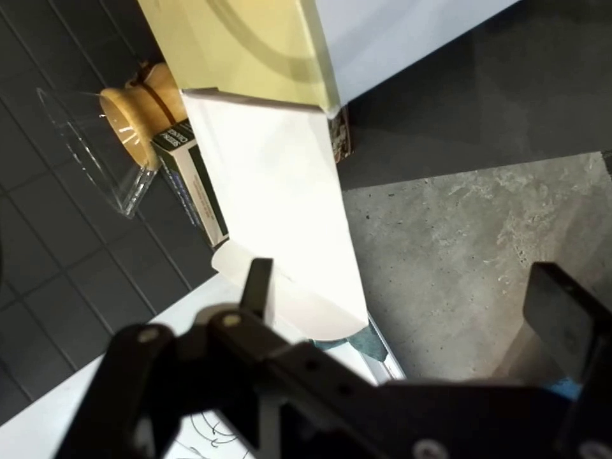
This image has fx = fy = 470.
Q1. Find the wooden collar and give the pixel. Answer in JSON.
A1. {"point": [144, 115]}

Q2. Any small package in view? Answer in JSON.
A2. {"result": true}

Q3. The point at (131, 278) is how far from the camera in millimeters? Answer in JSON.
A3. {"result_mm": 534}

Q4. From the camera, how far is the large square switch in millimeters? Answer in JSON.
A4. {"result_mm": null}

